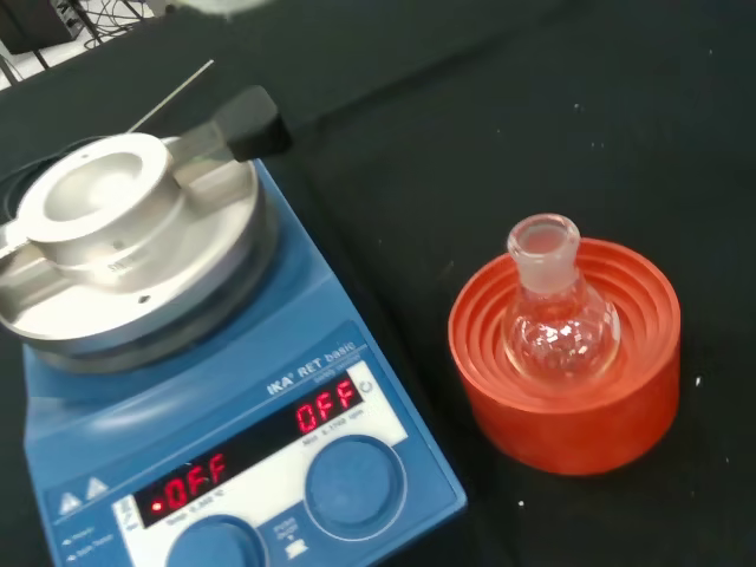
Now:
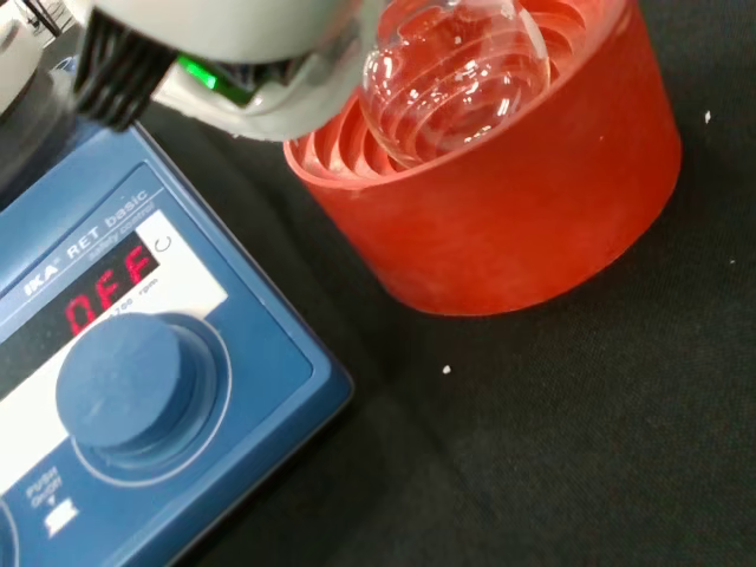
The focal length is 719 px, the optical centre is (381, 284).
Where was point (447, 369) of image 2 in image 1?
[521, 503]
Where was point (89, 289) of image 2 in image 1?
[312, 403]
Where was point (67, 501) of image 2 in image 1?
[301, 540]
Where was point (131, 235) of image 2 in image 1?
[344, 373]
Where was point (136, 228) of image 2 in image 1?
[347, 369]
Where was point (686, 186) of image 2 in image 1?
[677, 427]
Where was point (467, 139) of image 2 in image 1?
[562, 372]
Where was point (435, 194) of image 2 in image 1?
[548, 422]
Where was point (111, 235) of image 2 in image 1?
[330, 369]
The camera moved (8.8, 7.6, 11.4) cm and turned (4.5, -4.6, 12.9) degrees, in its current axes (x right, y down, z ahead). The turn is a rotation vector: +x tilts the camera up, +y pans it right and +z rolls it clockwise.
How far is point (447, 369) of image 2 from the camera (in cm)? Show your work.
Match in image 1: (521, 503)
Lens distortion: small
Without the rotation = (521, 503) rotated by (-4.5, 4.6, -12.9) degrees = (641, 526)
Parallax in x = 641 − 447 = 194 px
Pixels from centre = 641 − 381 = 260 px
Depth = (focal length × move right − pixels from centre × move ahead) / parallax = (719 × 8.8 − 260 × 11.4) / 194 = (6327.2 − 2964) / 194 = 3363.2 / 194 = 17.3 cm
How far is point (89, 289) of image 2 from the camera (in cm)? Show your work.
Match in image 1: (312, 403)
Lens distortion: small
Without the rotation = (312, 403) rotated by (-4.5, 4.6, -12.9) degrees = (404, 467)
Parallax in x = 404 − 89 = 315 px
Pixels from centre = 404 − 381 = 23 px
Depth = (focal length × move right − pixels from centre × move ahead) / parallax = (719 × 8.8 − 23 × 11.4) / 315 = (6327.2 − 262.2) / 315 = 6065 / 315 = 19.3 cm
